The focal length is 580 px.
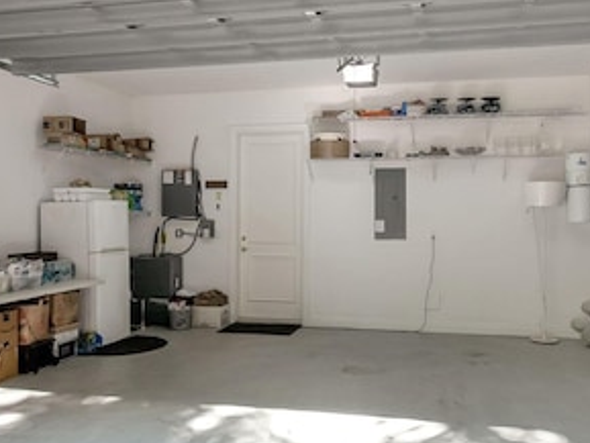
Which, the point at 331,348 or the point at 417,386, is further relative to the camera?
the point at 331,348

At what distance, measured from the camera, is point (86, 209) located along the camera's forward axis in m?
5.92

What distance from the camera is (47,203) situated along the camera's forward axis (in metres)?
6.07

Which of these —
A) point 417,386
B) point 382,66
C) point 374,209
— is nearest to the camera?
point 417,386

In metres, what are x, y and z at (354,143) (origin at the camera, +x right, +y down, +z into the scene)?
(0.72, -0.90, 6.80)

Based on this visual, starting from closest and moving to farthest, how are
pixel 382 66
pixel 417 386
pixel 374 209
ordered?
pixel 417 386 → pixel 382 66 → pixel 374 209

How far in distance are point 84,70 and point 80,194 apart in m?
1.33

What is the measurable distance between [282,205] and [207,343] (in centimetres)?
196

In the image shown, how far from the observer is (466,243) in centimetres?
647

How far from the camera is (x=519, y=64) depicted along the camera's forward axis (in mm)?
5704

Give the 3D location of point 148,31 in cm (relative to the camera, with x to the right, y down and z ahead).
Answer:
(-103, -135, 427)

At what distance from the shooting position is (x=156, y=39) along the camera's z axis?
14.6 feet

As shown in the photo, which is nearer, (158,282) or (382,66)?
(382,66)

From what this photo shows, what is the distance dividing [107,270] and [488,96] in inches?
176

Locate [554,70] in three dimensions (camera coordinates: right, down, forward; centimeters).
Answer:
(275, -159, 597)

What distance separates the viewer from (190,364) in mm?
5295

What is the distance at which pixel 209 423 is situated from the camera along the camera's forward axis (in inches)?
148

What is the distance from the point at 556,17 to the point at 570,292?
3476 millimetres

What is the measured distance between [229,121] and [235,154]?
0.41m

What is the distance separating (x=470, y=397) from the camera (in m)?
4.20

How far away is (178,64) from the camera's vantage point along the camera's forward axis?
5105 mm

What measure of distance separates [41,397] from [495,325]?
457 cm

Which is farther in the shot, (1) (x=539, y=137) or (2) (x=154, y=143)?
(2) (x=154, y=143)
